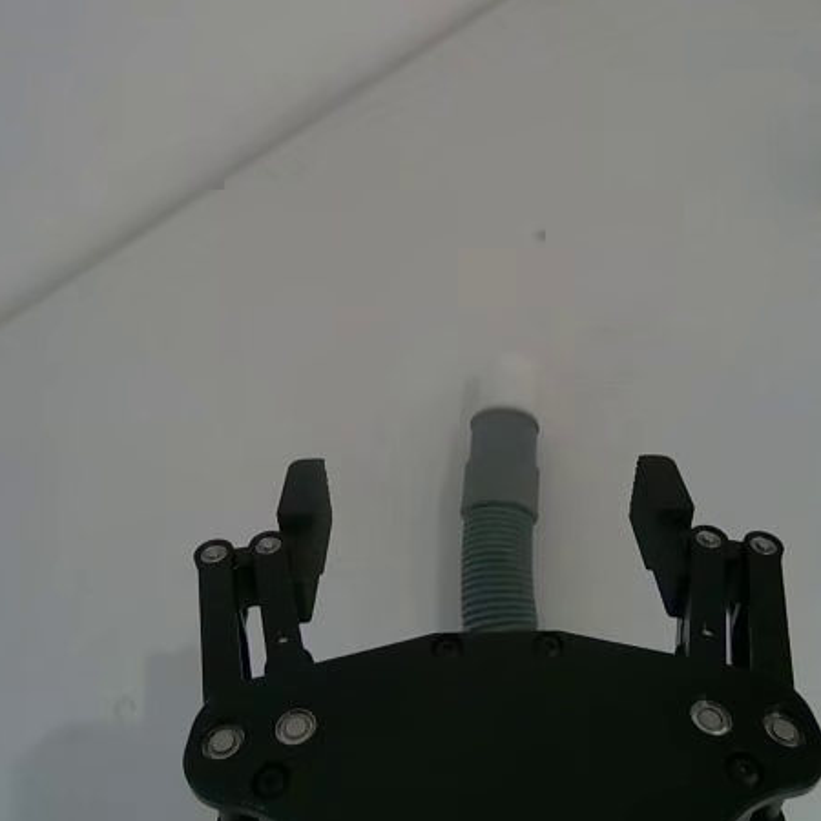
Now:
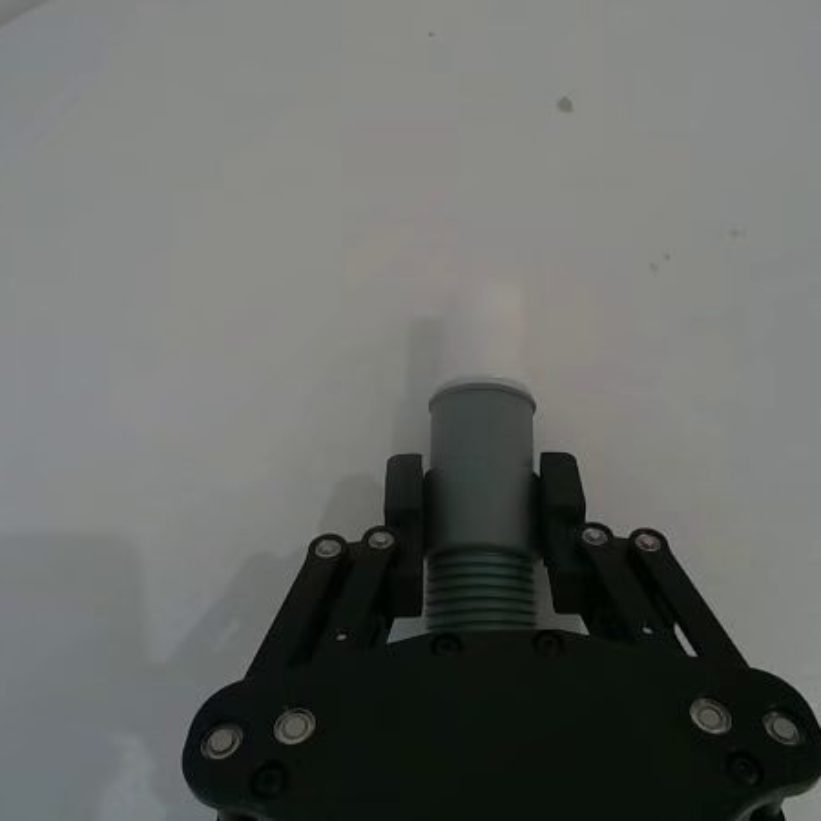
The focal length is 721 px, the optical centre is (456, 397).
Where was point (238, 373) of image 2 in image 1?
[325, 426]
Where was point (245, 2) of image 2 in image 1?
[326, 183]
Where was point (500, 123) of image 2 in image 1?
[500, 251]
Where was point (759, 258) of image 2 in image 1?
[675, 328]
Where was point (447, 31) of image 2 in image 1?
[464, 192]
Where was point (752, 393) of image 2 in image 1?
[666, 417]
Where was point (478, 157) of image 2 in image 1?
[484, 276]
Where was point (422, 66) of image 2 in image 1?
[447, 217]
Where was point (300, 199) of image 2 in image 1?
[365, 312]
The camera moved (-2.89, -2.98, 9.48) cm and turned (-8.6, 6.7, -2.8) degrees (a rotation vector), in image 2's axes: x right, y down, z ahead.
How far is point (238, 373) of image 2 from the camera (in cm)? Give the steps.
In image 1: (325, 426)
Lens distortion: small
Without the rotation = (325, 426) rotated by (8.6, -6.7, 2.8) degrees = (236, 308)
Shift in y = 308 − 373 = -65 px
Pixels from centre = 308 − 397 = -89 px
Depth = (focal length × move down − pixels from centre × move ahead) / shift = (721 × (-2.98) − (-89) × 9.48) / (-65) = (-2148.58 − (-843.72)) / (-65) = -1304.86 / (-65) = 20.1 cm
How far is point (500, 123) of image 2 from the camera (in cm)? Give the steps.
In image 1: (500, 251)
Lens distortion: small
Without the rotation = (500, 251) rotated by (8.6, -6.7, 2.8) degrees = (426, 134)
Shift in x = 426 − 500 = -74 px
Pixels from centre = 426 − 456 = -30 px
Depth = (focal length × move right − pixels from centre × move ahead) / shift = (721 × (-2.89) − (-30) × 9.48) / (-74) = (-2083.69 − (-284.4)) / (-74) = -1799.29 / (-74) = 24.3 cm
